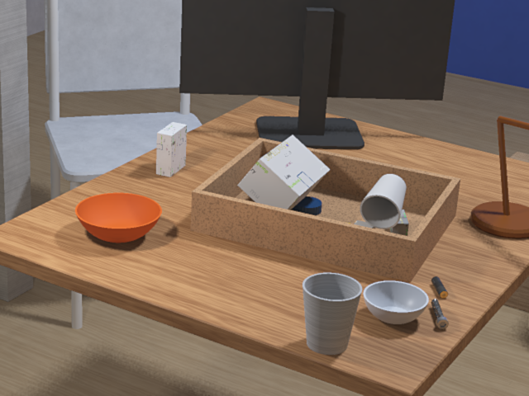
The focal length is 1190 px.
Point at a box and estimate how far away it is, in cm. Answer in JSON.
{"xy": [171, 149], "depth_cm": 227.4}
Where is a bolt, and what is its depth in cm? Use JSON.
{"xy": [439, 315], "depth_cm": 182.7}
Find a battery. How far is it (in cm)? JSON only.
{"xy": [439, 287], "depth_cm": 191.4}
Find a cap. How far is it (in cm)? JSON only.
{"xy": [309, 205], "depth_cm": 216.2}
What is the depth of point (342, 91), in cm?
251.6
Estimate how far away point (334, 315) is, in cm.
169.2
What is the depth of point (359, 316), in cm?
183.9
